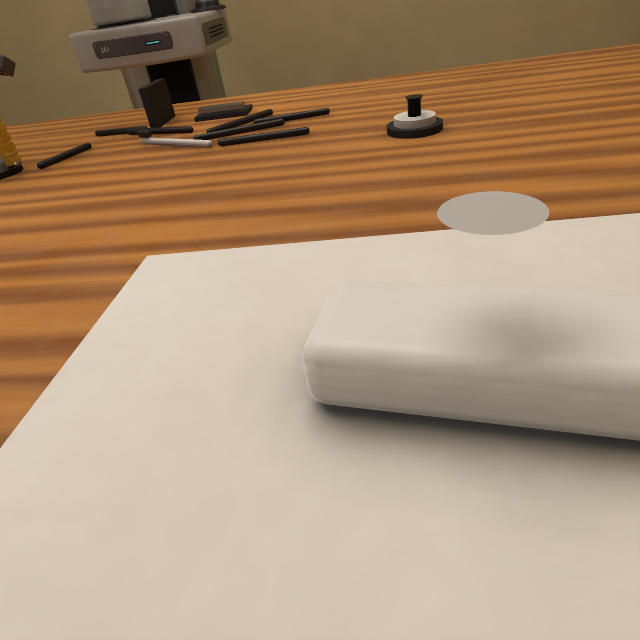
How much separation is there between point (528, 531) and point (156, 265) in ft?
0.93

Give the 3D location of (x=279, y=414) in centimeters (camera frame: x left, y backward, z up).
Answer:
(1.7, -20.7, -4.1)

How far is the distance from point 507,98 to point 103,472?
778 mm

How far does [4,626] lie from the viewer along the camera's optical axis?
0.487ft

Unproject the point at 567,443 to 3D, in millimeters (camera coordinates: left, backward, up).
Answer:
(-91, -176, -45)

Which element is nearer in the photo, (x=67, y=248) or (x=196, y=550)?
(x=196, y=550)

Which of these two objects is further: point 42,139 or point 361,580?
point 42,139

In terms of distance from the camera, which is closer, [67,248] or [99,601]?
[99,601]

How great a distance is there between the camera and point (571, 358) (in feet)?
0.54

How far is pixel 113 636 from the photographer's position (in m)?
0.14

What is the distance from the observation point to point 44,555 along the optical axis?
16.6cm

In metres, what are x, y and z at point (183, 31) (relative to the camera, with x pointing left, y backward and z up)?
(0.297, -1.044, 0.628)

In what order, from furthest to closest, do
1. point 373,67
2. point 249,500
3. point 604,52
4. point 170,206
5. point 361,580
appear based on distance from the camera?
point 373,67 → point 604,52 → point 170,206 → point 249,500 → point 361,580

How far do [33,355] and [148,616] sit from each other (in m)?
0.25

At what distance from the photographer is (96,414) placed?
0.22 m

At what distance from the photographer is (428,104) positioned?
775mm

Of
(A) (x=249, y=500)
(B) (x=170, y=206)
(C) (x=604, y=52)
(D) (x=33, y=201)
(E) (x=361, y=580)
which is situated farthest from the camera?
(C) (x=604, y=52)

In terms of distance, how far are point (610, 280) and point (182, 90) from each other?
138.7 centimetres

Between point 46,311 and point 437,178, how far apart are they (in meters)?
0.39

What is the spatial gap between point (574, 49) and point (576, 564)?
2.26m

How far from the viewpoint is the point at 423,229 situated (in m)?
0.41

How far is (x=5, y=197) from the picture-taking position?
0.66m

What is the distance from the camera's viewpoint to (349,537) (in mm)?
157
